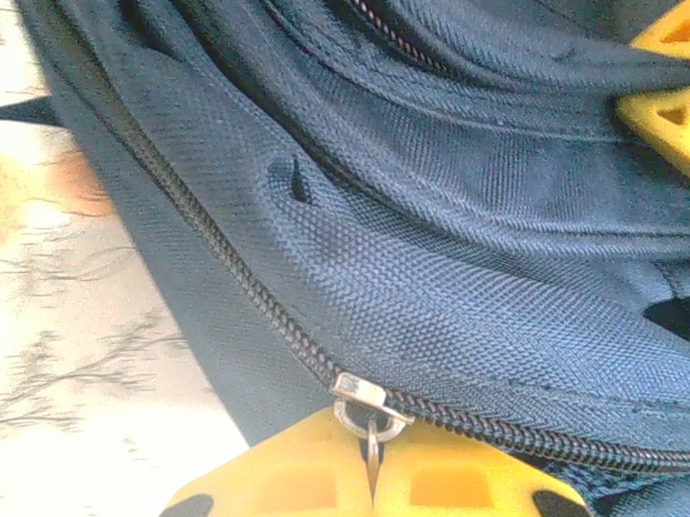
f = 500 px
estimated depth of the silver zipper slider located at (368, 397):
7.1 centimetres
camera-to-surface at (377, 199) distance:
8.7 centimetres
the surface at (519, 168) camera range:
10.3 centimetres
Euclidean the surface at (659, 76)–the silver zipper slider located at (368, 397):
9.3 centimetres
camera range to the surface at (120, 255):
17.6 centimetres
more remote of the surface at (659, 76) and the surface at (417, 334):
the surface at (659, 76)
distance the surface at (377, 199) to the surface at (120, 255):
12.2 centimetres
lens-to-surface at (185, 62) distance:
8.6 centimetres
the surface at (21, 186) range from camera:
17.0 centimetres
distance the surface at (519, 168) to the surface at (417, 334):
5.2 centimetres
